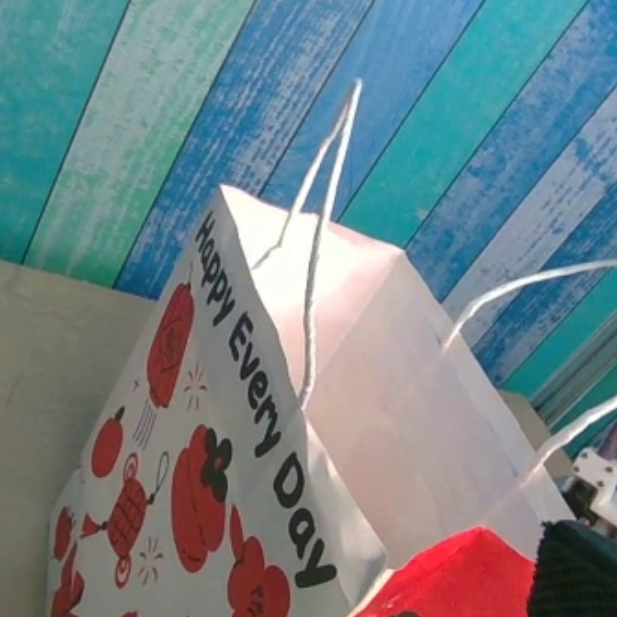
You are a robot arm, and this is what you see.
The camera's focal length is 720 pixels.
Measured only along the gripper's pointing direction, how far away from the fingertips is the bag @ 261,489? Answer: Looks like 11.7 cm.
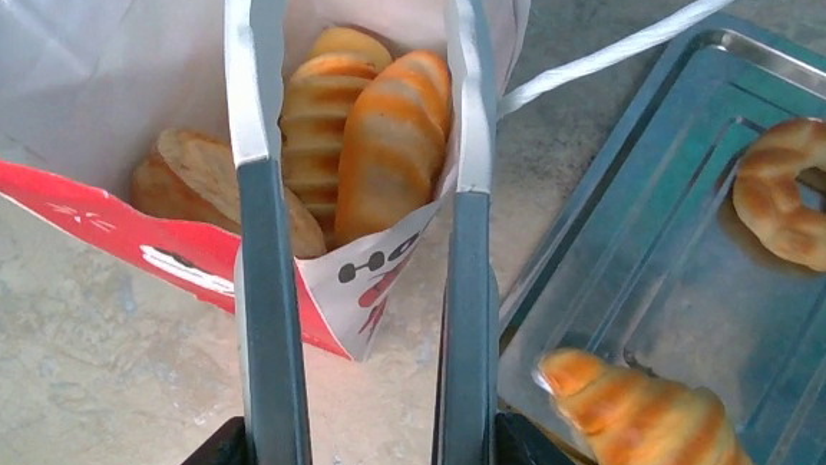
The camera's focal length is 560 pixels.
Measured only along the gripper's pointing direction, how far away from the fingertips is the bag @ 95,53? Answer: Looks like 15.8 cm.
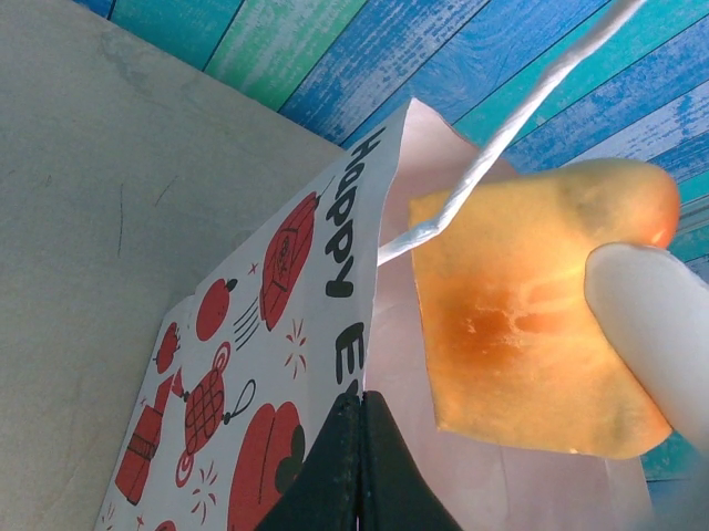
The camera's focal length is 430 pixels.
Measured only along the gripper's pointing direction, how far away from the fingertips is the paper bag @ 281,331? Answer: Looks like 6.5 cm.
